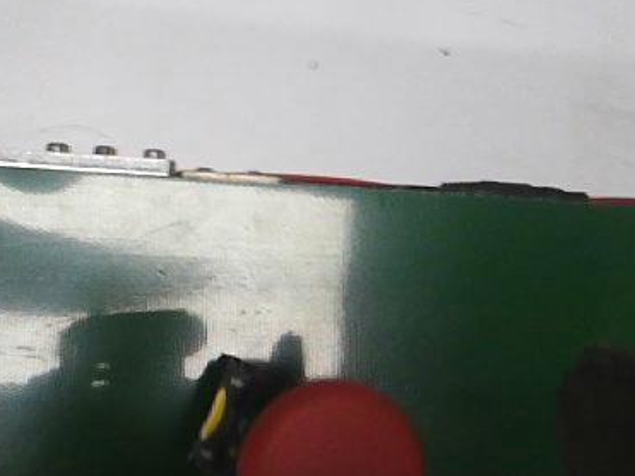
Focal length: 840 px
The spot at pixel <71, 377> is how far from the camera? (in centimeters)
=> I'd estimate 23.2 cm.
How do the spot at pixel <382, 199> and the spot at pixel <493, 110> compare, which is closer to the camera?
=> It's the spot at pixel <382, 199>.
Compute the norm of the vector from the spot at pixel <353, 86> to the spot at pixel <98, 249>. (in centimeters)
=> I'd say 13.6 cm.
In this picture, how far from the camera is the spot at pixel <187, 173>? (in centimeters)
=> The spot at pixel <187, 173> sits about 24.4 cm away.
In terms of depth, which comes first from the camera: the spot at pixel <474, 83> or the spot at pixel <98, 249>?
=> Closer: the spot at pixel <98, 249>
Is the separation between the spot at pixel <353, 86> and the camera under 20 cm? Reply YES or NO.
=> NO
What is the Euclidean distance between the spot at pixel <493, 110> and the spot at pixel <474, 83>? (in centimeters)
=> Roughly 1.3 cm in a straight line.
